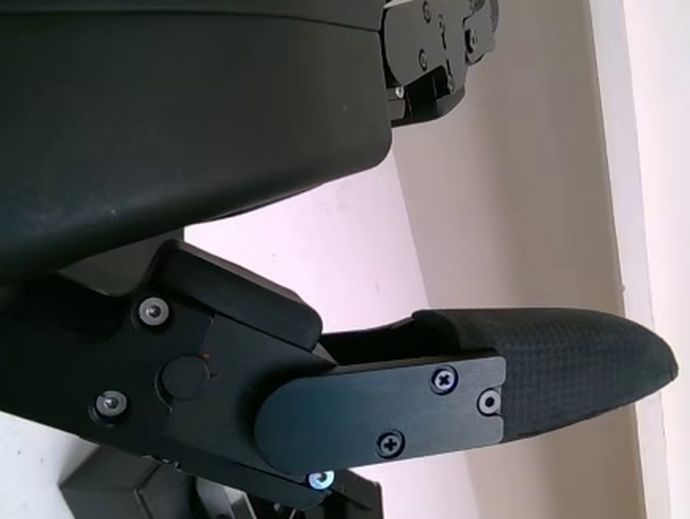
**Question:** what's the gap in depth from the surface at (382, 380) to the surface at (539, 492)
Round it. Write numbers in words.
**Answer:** Forty-eight centimetres.

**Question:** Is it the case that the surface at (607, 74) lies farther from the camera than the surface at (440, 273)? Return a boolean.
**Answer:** False

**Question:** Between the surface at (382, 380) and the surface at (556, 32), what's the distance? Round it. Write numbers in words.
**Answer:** Forty centimetres.

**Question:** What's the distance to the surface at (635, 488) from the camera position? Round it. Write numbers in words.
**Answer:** Fifty-two centimetres.

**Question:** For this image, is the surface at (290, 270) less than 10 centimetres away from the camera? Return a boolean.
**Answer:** False

